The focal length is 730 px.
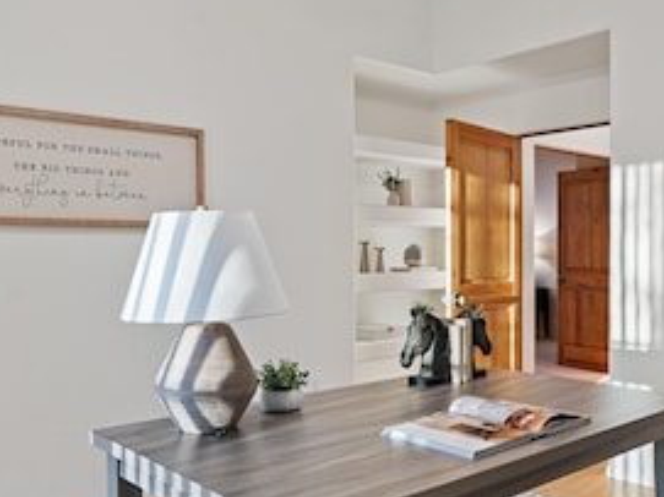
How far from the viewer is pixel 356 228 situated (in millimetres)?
4471

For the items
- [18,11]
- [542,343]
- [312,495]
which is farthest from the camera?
[542,343]

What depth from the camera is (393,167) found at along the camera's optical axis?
16.5 feet

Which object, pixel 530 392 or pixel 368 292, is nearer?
pixel 530 392

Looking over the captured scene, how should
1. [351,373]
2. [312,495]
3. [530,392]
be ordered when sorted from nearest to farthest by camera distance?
[312,495] → [530,392] → [351,373]

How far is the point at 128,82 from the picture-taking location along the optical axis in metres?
3.42

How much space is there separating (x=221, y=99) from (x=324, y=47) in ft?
2.46

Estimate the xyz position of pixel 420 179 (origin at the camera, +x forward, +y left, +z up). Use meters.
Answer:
(5.28, -0.66, 0.50)

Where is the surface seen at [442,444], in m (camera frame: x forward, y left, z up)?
(1.62, -0.25, -0.44)

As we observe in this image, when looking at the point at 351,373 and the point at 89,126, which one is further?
the point at 351,373

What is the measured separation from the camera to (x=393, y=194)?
496 centimetres

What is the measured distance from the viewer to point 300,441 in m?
1.73

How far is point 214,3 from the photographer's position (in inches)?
146

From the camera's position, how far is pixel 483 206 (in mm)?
5123

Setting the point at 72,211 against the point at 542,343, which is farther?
the point at 542,343

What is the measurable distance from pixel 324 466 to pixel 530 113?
3956 millimetres

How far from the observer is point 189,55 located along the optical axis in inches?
142

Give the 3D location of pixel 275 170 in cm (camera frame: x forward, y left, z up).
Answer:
(392, 29, 42)

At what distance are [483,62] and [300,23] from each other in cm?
113

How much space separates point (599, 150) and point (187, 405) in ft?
21.2

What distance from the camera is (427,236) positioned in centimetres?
533

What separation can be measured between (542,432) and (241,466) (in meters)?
0.72

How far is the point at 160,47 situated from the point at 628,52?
7.51 feet
